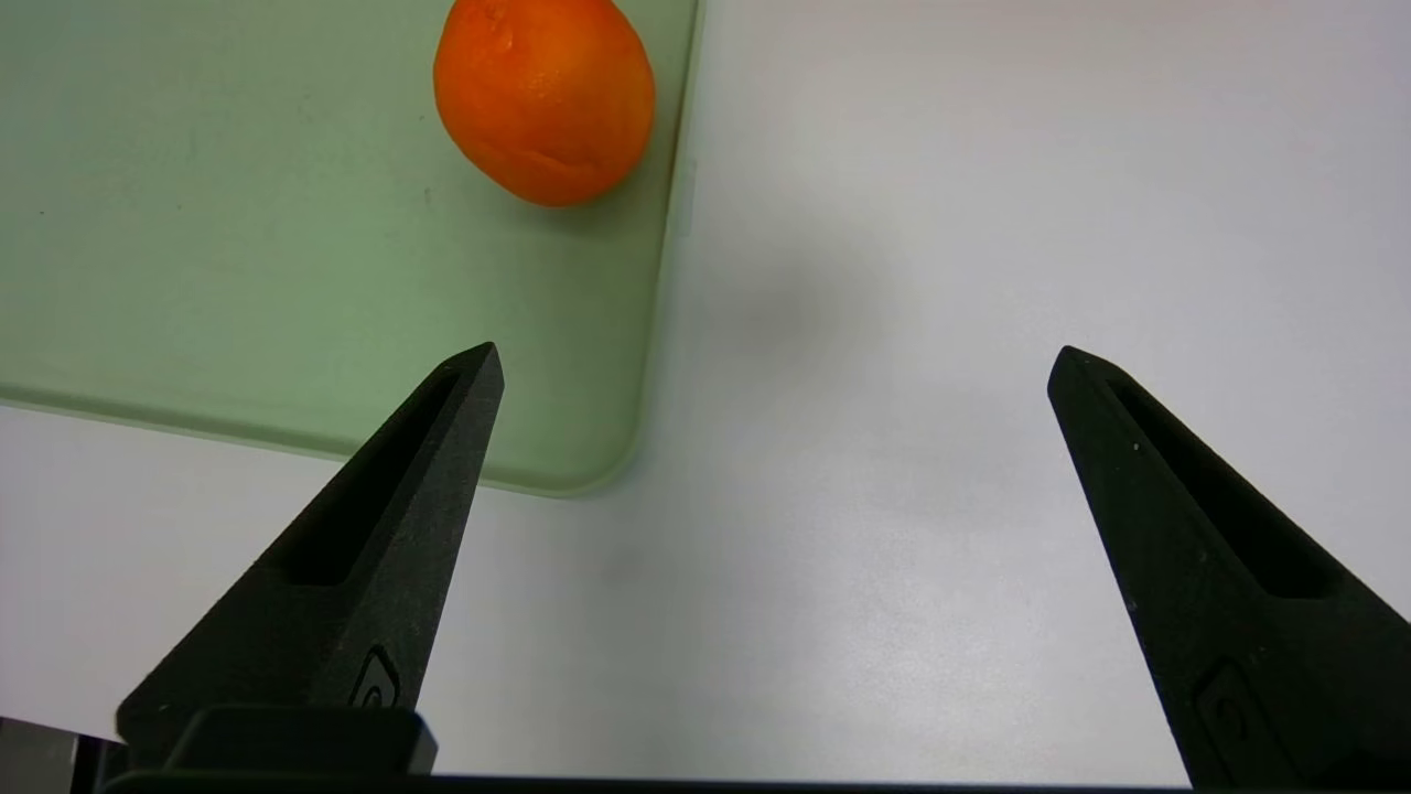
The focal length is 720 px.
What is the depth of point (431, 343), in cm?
29.7
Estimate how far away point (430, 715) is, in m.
0.296
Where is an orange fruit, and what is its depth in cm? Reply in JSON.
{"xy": [541, 73], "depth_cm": 22.0}
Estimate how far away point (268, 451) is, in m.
0.306
